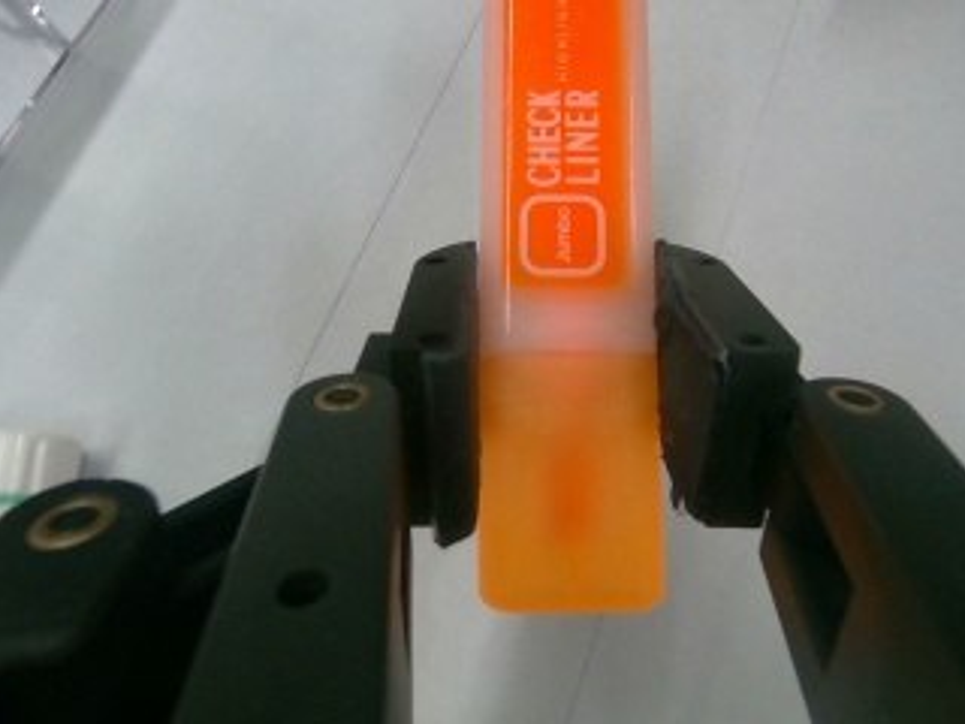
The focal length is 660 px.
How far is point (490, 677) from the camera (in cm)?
14.7
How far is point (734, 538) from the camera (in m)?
0.154
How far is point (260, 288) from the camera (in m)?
0.179
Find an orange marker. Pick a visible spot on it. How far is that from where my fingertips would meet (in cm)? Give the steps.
Where the fingertips would meet: at (547, 333), depth ≈ 10.8 cm
Orange marker: at (568, 505), depth ≈ 8.6 cm
Ahead = object depth - fingertip depth = 8.6 - 10.8 = -2.2 cm
Right of the fingertips ≈ 0.2 cm
Down from the fingertips ≈ 2.3 cm
Distance = √(ahead² + right² + down²) = √((-2.2)² + 0.2² + 2.3²) = 3.2 cm
